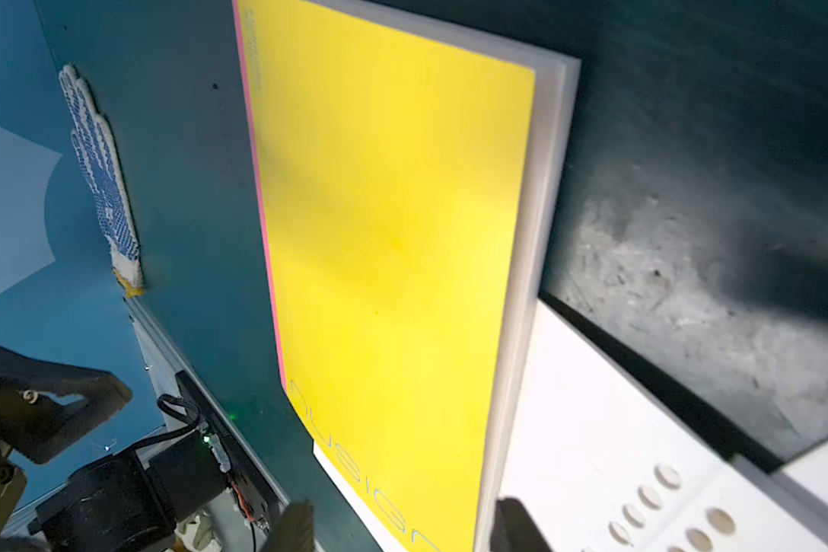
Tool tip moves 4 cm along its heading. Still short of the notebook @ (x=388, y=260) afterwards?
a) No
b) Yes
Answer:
b
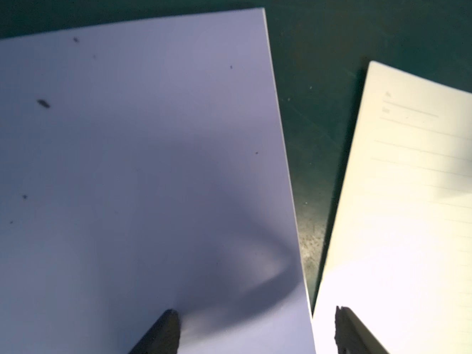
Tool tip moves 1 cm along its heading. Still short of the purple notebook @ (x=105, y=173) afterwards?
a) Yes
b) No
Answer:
a
